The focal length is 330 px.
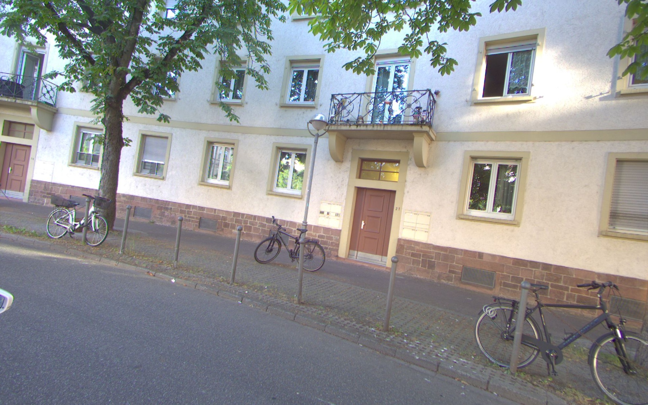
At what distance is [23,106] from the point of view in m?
13.4

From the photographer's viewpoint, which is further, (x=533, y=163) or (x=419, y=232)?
(x=419, y=232)

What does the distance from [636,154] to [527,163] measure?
1.97 meters

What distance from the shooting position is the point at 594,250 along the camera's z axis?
733 cm

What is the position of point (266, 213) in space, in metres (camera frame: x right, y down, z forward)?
(-2.10, 0.08, 11.73)

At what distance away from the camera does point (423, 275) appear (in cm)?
924

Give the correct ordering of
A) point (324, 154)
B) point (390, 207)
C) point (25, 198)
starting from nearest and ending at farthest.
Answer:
point (390, 207) → point (324, 154) → point (25, 198)

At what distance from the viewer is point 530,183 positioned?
8.14 metres

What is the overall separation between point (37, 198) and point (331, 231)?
12.6 meters

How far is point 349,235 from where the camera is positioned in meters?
10.5

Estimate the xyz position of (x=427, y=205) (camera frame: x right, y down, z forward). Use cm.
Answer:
(288, -16, 940)

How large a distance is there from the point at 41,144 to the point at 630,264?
19.9 metres

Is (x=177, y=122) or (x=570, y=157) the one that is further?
(x=177, y=122)

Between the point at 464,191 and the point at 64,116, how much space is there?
15.8 m

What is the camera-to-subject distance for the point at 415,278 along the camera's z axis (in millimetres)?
9129

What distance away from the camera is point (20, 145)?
45.9 ft

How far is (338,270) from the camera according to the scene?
29.0 feet

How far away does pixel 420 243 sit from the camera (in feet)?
30.7

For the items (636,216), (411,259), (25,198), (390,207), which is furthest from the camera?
(25,198)

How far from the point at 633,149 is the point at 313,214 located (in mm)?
8129

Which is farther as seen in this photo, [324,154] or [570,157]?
[324,154]

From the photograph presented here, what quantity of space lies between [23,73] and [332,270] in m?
16.2

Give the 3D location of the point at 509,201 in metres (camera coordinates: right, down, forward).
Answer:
(4.89, -0.25, 8.85)
